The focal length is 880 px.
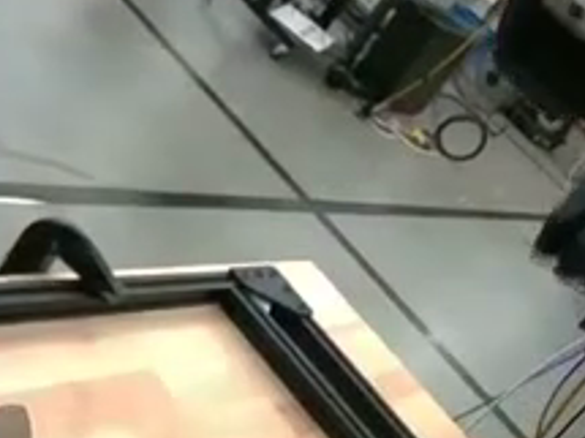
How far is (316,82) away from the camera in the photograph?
4533mm

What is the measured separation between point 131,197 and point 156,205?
0.075 meters

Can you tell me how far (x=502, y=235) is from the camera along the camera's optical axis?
4.245 meters

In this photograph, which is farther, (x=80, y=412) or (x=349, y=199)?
(x=349, y=199)

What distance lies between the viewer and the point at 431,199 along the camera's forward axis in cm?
414.3

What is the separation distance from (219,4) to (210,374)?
4.104 metres

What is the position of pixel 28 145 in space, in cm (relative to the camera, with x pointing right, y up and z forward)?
(-72.8, 19.6, 262.9)

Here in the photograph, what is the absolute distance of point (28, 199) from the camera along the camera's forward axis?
2416mm

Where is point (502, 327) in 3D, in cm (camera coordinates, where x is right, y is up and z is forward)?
(82.6, -42.6, 338.0)

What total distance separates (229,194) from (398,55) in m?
1.632

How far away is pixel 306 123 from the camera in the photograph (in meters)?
3.966

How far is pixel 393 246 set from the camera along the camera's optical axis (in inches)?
133.96

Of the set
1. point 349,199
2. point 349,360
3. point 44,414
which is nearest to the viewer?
point 44,414

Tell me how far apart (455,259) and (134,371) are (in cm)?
319.2

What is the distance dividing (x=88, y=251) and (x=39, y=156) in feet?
6.808

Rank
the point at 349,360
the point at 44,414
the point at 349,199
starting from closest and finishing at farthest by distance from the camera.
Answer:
1. the point at 44,414
2. the point at 349,360
3. the point at 349,199

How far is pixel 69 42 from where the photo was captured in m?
3.349

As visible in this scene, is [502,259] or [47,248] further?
[502,259]

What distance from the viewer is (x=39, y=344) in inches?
22.99

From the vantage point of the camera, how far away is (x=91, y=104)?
10.001ft

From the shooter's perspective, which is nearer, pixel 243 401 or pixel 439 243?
pixel 243 401

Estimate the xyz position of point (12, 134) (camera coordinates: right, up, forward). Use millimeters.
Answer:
(-774, 226, 2640)

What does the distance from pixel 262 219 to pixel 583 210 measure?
2842mm
